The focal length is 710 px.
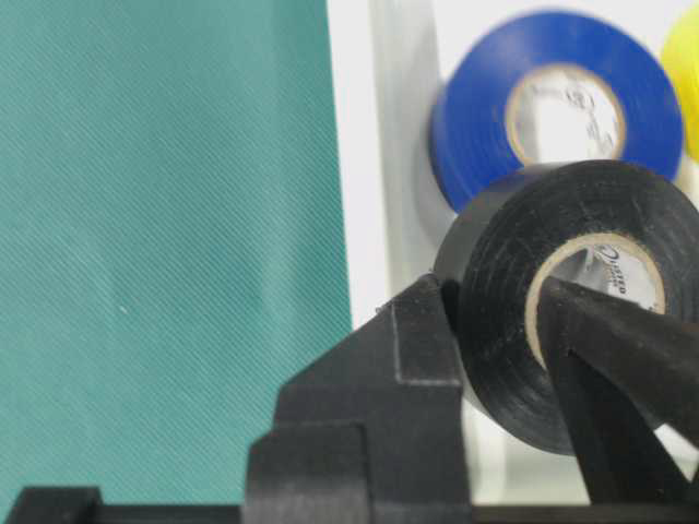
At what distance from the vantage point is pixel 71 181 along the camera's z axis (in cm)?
21.6

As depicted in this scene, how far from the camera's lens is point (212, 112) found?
0.225m

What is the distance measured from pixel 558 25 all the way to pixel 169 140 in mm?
128

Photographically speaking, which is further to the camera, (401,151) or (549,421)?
(401,151)

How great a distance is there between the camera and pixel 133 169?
0.219 meters

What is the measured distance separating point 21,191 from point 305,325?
95 millimetres

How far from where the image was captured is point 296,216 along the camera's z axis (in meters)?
0.225

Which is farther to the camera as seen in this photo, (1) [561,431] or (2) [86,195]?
(2) [86,195]

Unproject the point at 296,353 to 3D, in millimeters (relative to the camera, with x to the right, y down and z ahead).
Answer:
(-15, 25, 219)

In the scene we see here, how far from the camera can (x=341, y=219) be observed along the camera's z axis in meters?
0.226

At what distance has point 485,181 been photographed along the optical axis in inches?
8.44

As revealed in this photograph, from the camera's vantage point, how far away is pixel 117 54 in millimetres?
223

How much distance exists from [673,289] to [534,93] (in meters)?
0.090

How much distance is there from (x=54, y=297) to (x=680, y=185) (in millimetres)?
204

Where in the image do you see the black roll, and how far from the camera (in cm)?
(513, 326), 15.3 cm

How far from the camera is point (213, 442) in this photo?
0.696ft

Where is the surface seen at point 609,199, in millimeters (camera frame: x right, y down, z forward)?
(57, -16, 153)
